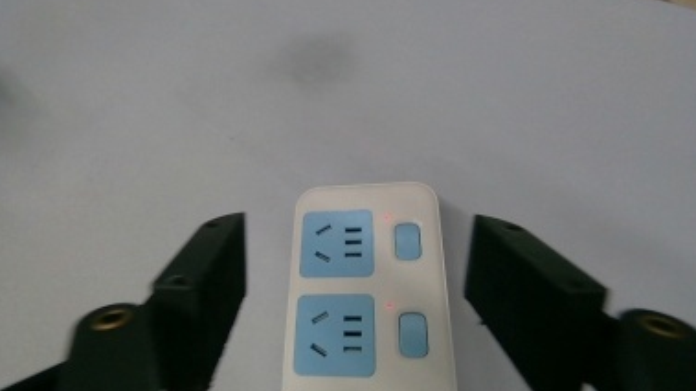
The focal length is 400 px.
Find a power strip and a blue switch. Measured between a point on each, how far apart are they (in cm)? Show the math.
Power strip: pixel (368, 369), depth ≈ 16.1 cm
Blue switch: pixel (414, 329), depth ≈ 16.5 cm
Offset across the image ≈ 2.5 cm
Depth offset = 16.5 - 16.1 = 0.4 cm
Distance = √(offset across the image² + depth offset²) = √(2.5² + 0.4²) = 2.5 cm
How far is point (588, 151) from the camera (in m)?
0.216
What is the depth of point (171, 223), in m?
0.249
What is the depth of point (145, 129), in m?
0.291
